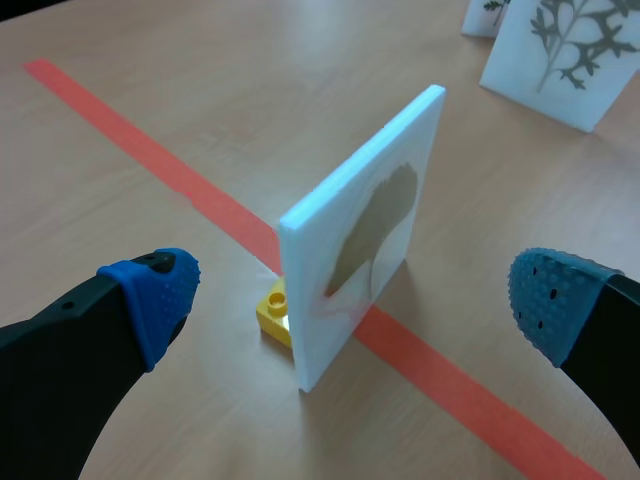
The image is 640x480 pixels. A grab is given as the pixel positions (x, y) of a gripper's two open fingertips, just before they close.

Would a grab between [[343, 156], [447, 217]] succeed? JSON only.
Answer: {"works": true}

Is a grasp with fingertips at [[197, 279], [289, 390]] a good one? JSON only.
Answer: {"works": false, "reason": "misses"}

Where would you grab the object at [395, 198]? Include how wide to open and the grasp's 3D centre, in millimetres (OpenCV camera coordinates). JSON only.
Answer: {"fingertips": [[282, 207], [415, 261]], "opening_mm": 48, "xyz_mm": [7, -5, 129]}

